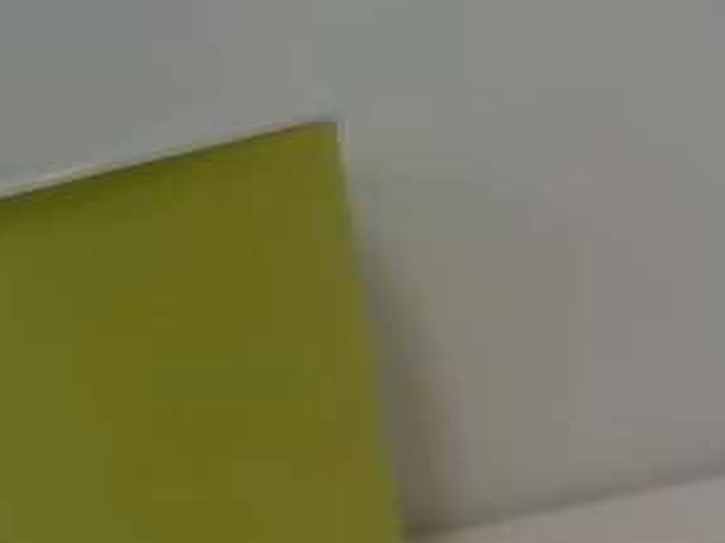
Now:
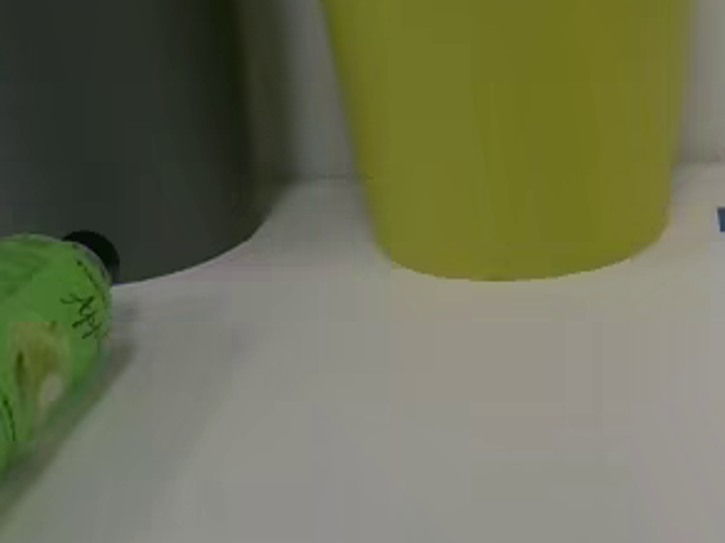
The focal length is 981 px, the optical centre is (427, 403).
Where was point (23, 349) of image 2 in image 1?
out of view
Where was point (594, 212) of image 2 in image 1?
out of view
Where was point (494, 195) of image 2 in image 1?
out of view
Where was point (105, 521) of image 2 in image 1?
out of view
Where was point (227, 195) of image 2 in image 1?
out of view
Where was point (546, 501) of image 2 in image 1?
out of view
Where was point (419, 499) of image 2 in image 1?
out of view
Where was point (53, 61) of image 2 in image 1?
out of view
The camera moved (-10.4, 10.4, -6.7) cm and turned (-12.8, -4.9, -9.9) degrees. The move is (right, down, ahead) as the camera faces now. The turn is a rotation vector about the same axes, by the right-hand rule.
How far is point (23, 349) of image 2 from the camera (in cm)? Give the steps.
Same point in image 1: out of view, so can't triangulate
Depth: about 34.4 cm
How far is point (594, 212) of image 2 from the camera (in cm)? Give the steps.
Same point in image 1: out of view, so can't triangulate
Depth: about 45.8 cm
